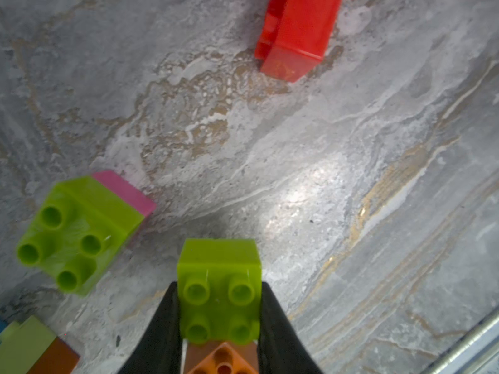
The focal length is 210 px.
What's the left-right and up-down distance between where the gripper is pointing and the lime green lego brick at x=26, y=339 in centimetres? Round it.
Answer: Left: 10cm and down: 4cm.
Tell me the sideways offset of the orange brick at x=58, y=361 relative to the end effector. Answer in centimetres. Round it.
Answer: Left: 9cm.
Along the viewing direction, how far away is the lime green lego brick at x=26, y=339 in centimetres? Round it.
Answer: 11cm.
Quick one: in the hand's frame, is the orange brick at x=58, y=361 up or down from the tool line, and how far in centimetres? Round it.
Answer: Down: 5cm.
